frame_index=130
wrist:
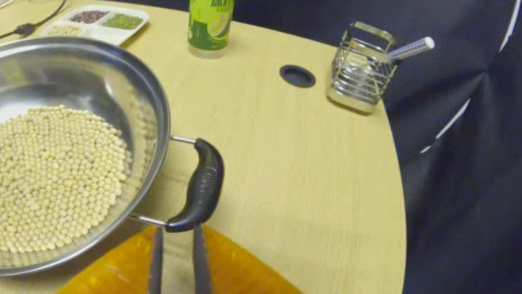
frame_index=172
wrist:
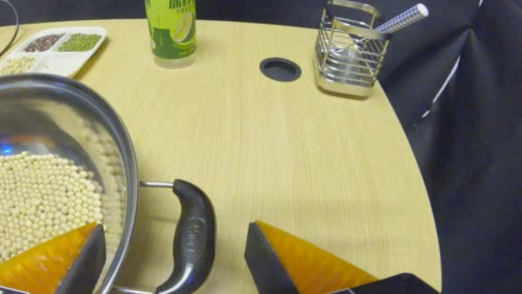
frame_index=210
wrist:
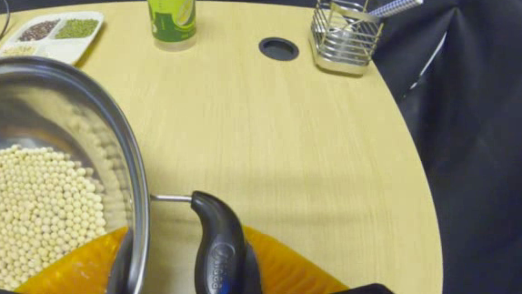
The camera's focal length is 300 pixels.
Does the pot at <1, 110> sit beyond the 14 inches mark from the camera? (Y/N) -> N
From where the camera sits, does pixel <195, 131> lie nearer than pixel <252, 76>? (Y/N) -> Y
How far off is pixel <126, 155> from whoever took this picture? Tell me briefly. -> I'd estimate 5.0 inches.
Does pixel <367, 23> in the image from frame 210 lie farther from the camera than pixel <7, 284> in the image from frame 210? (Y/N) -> Y
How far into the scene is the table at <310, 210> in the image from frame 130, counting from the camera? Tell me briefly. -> That's 10.8 inches.
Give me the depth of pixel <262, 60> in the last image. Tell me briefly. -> Depth: 14.5 inches.
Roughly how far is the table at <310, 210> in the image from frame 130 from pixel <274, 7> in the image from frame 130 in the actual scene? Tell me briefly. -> Around 20.6 inches.
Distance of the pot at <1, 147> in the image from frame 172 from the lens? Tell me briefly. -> It's 8.0 inches away.
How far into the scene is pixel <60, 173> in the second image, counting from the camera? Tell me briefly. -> Somewhere near 8.3 inches.
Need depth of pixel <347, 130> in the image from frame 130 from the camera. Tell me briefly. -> About 14.5 inches from the camera.
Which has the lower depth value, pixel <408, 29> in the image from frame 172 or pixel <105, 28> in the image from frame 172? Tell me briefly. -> Closer: pixel <105, 28> in the image from frame 172
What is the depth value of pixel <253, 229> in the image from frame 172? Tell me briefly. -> Depth: 5.7 inches.
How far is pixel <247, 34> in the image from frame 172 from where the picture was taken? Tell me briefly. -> The depth is 17.5 inches.
